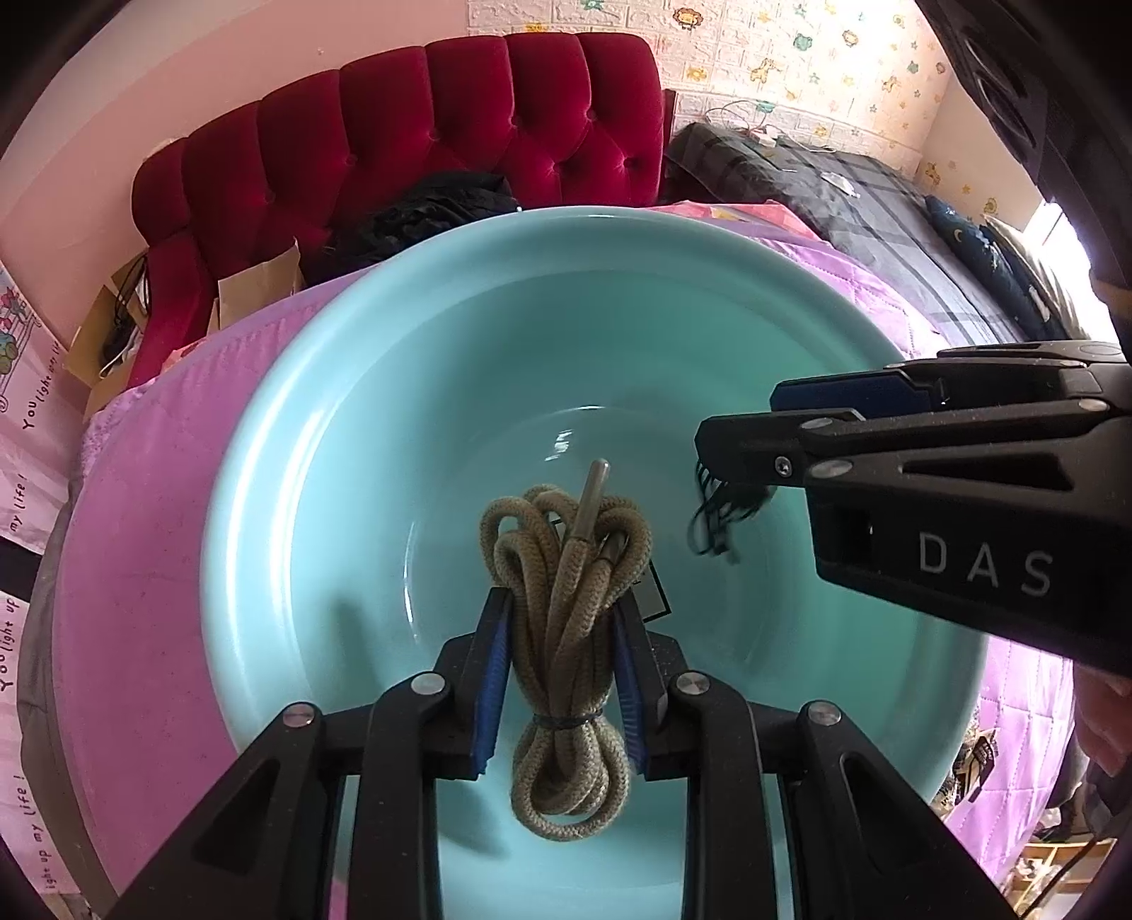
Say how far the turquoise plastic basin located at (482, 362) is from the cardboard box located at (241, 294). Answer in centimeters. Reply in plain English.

The direct distance between the turquoise plastic basin located at (482, 362) and the cardboard box located at (241, 294) works out to 86.0 centimetres.

